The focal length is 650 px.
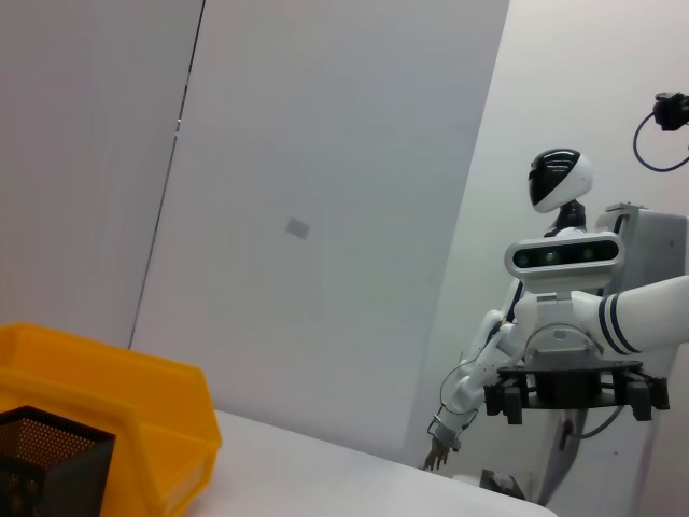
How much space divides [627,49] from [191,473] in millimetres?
2442

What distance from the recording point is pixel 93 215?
2.542 feet

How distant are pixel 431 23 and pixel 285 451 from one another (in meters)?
0.581

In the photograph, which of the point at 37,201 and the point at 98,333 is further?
the point at 98,333

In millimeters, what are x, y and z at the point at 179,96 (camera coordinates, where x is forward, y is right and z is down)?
(919, -220, -231)

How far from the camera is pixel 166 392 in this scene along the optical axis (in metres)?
0.595

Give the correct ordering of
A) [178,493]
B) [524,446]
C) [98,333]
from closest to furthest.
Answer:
1. [178,493]
2. [98,333]
3. [524,446]

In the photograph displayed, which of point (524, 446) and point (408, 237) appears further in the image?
point (524, 446)

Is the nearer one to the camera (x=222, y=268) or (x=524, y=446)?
(x=222, y=268)

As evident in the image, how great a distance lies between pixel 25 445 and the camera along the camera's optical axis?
451 mm

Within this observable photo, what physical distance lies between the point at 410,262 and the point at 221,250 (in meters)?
0.265

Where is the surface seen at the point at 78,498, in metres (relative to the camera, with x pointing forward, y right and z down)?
(0.407, -0.159, 0.145)

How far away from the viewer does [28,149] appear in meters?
0.638

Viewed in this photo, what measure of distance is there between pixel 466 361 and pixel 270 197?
1.454 m

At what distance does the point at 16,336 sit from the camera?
61.5cm

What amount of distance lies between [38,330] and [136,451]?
0.723 feet

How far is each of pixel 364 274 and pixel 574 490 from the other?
1455mm

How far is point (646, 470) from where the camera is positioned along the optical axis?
1.949 m

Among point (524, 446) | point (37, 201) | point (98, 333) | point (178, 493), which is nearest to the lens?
point (178, 493)

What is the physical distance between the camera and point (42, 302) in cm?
71.2

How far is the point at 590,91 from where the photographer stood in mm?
2472

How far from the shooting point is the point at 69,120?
0.692 m

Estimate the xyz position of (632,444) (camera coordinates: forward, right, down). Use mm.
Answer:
(1960, 872, 541)
